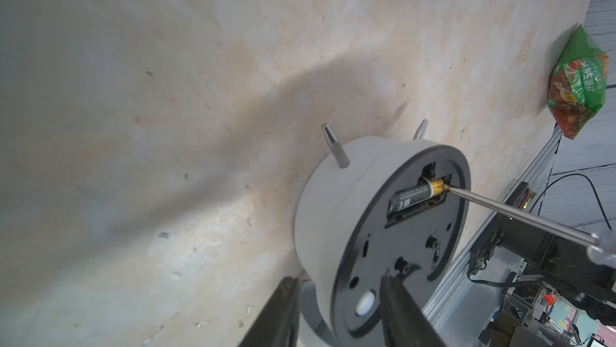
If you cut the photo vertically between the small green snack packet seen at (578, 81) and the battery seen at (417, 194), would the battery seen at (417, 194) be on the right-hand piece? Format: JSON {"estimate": "no"}
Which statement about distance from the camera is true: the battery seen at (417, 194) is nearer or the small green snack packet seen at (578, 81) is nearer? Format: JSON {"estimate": "the battery is nearer"}
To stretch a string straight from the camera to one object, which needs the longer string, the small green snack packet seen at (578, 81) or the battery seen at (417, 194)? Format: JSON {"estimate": "the small green snack packet"}
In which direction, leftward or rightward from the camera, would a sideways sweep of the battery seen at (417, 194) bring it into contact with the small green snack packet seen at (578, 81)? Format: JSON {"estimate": "rightward"}
